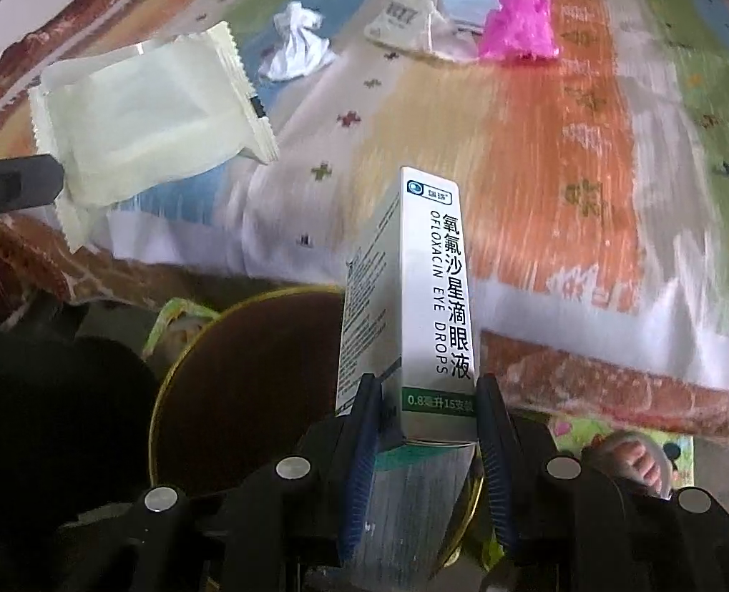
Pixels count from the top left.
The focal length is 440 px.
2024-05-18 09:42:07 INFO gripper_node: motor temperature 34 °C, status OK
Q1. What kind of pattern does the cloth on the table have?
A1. Multicoloured stripes with small motifs

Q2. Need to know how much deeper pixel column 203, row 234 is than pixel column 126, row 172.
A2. 21.9 cm.

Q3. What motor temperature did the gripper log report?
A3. The log reported a motor temperature of 34 °C.

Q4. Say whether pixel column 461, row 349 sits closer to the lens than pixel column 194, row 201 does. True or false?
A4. True.

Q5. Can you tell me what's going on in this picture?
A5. A black gripper holds a white and green box of ofloxacin eye drops above a round bin, beside a table with a colourful cloth and a few wrappers and crumpled items on it.

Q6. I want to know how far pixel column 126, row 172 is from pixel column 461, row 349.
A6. 12.4 cm.

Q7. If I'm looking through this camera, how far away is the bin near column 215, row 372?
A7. 35.7 cm.

